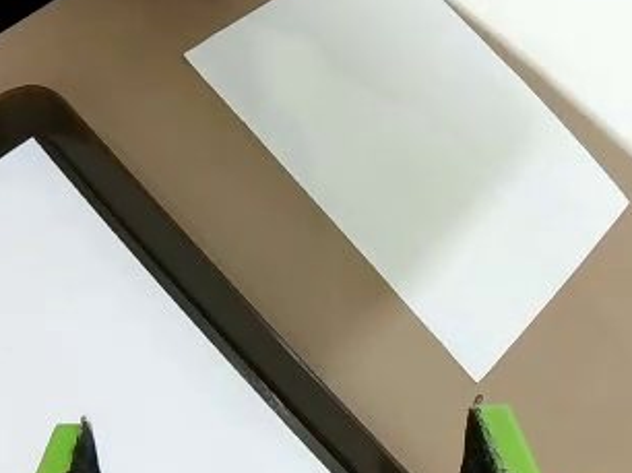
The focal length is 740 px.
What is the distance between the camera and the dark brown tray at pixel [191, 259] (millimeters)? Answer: 426 millimeters
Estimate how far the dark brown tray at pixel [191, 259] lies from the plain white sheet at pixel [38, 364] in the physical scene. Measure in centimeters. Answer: 10.8 centimeters
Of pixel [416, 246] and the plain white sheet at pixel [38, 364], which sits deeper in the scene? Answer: pixel [416, 246]
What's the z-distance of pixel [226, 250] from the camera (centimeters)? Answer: 45.5 centimeters
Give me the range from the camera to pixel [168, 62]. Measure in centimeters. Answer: 48.9 centimeters
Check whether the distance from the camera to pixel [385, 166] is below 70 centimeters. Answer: yes
